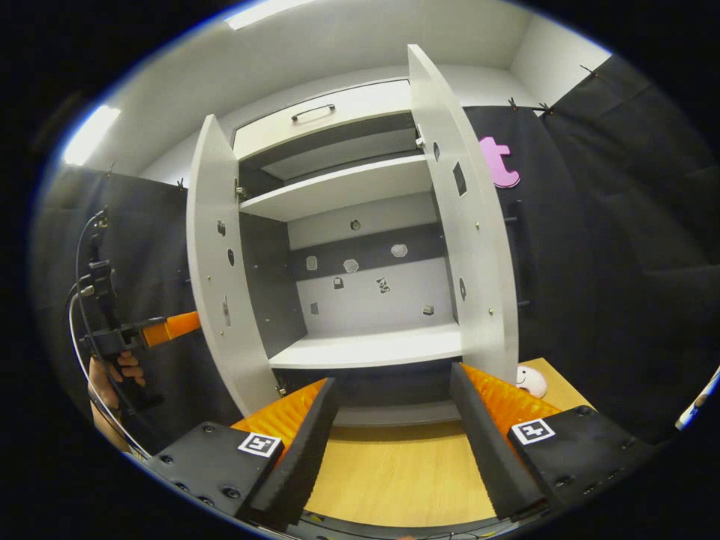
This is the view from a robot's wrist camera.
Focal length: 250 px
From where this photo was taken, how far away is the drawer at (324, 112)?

45.5 cm

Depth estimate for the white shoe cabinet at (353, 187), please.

56.3 cm

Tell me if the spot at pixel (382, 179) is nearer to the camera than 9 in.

no

